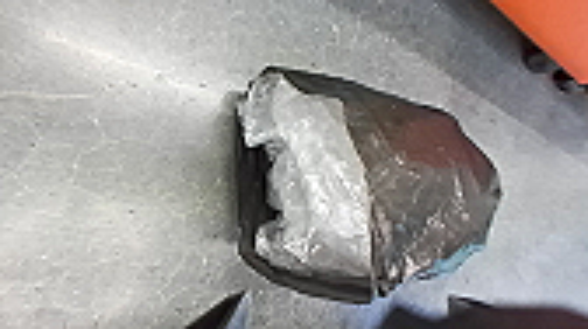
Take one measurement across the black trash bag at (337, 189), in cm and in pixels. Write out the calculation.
Physical size ≈ 30.9 cm
Endpoints: (240, 158), (483, 236)
Size in the image = √((483 - 240)² + (236 - 158)²) = 255 px
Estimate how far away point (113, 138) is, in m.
0.396
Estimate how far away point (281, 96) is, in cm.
33.7
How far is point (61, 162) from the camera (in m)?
0.369
